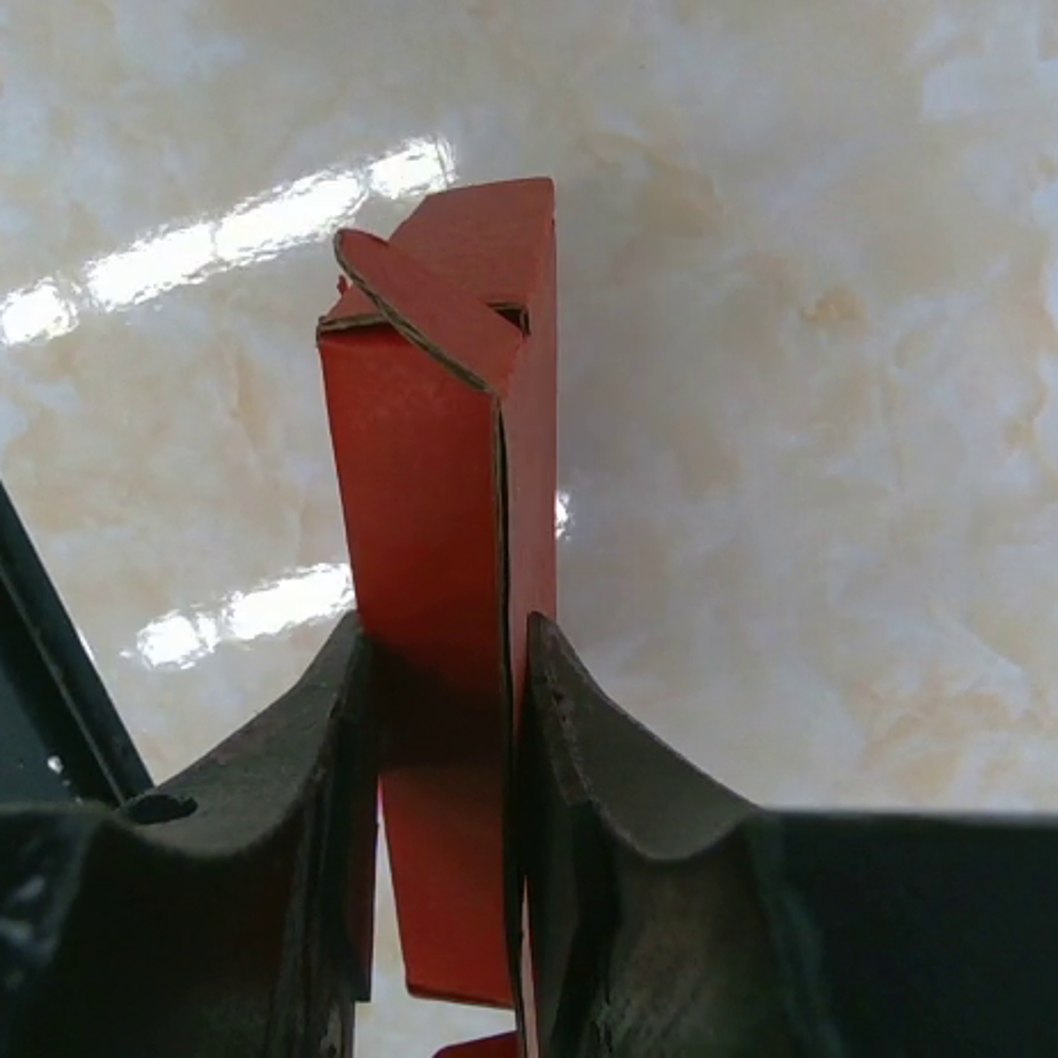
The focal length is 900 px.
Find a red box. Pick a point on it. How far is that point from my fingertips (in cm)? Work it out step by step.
Where the fingertips would meet: pixel (460, 637), depth ~ 14.9 cm
Red box: pixel (440, 337), depth ~ 9.1 cm
Ahead = object depth - fingertip depth = 9.1 - 14.9 = -5.8 cm
Right of the fingertips ~ -0.1 cm
Down from the fingertips ~ -3.8 cm
Straight-line distance = sqrt(ahead**2 + right**2 + down**2) = sqrt((-5.8)**2 + (-0.1)**2 + (-3.8)**2) = 6.9 cm
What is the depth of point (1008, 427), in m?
0.23
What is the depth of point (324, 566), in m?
0.23
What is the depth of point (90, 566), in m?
0.23
